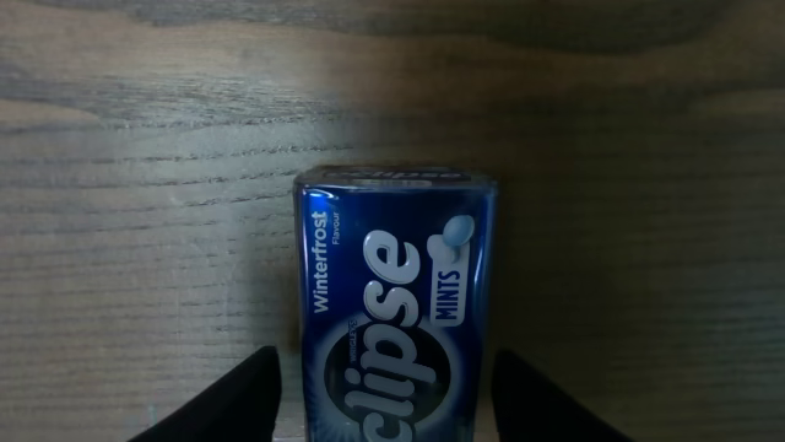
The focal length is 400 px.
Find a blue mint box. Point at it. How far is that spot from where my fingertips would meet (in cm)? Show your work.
Where the fingertips would meet: pixel (391, 348), depth ≈ 9.9 cm
Blue mint box: pixel (396, 222), depth ≈ 7.1 cm
Forward = object depth - fingertip depth = 7.1 - 9.9 = -2.8 cm
Right of the fingertips ≈ 0.1 cm
Down from the fingertips ≈ -3.1 cm
Straight-line distance = sqrt(forward^2 + right^2 + down^2) = sqrt((-2.8)^2 + 0.1^2 + (-3.1)^2) = 4.2 cm
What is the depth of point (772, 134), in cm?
9.5
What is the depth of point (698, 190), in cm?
9.7
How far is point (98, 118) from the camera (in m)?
0.088
